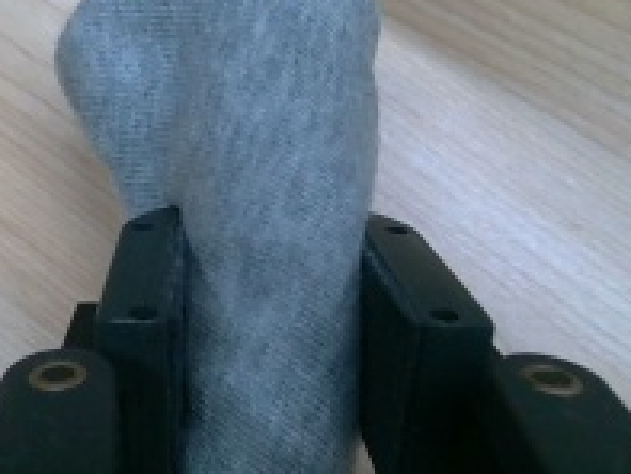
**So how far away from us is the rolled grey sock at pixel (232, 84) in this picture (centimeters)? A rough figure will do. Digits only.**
9

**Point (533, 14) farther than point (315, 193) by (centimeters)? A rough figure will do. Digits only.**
7

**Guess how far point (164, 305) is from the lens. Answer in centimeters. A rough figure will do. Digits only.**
7

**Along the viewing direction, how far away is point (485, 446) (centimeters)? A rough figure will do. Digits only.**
7

